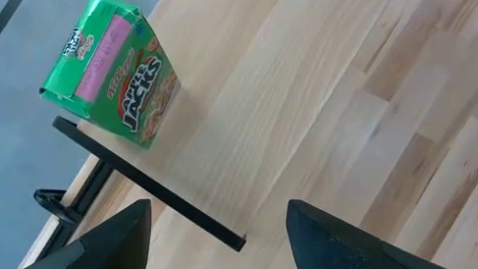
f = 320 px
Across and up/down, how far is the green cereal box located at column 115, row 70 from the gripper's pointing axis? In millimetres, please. Left 61 mm, up 40 mm
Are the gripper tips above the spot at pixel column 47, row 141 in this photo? No
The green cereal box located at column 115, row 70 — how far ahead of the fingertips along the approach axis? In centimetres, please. ~11.1 cm
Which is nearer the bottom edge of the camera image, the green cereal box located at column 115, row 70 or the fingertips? The fingertips
